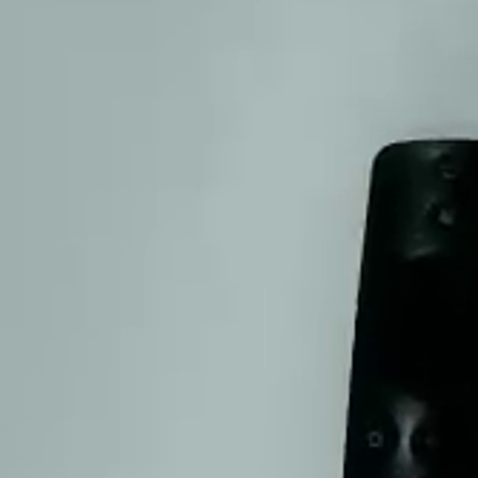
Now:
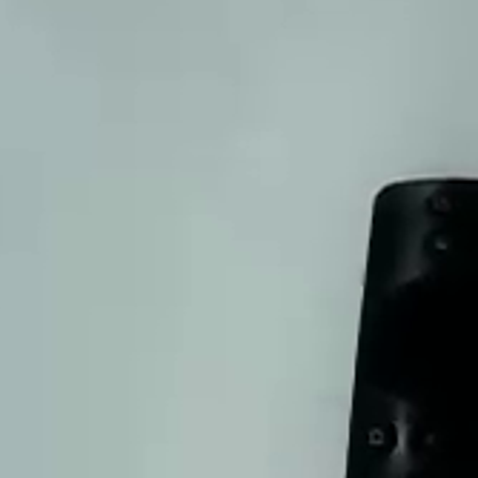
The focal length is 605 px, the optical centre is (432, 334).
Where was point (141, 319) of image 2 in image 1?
out of view
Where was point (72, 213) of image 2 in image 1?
out of view
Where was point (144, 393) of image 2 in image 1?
out of view
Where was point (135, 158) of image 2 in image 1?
out of view
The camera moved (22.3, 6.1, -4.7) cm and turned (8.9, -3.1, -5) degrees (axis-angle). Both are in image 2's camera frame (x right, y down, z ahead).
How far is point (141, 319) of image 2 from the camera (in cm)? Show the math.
Match in image 1: out of view, so can't triangulate
Estimated depth ≈ 16.0 cm
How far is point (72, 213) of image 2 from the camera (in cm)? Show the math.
Match in image 1: out of view, so can't triangulate
Estimated depth ≈ 17.8 cm
